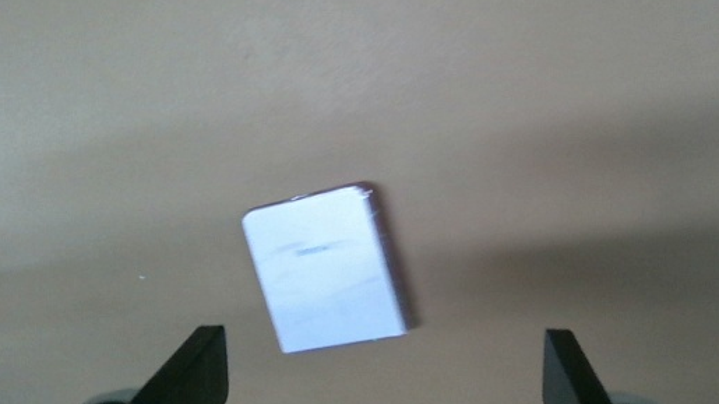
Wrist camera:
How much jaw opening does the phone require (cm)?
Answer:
I'd estimate 8.1 cm.
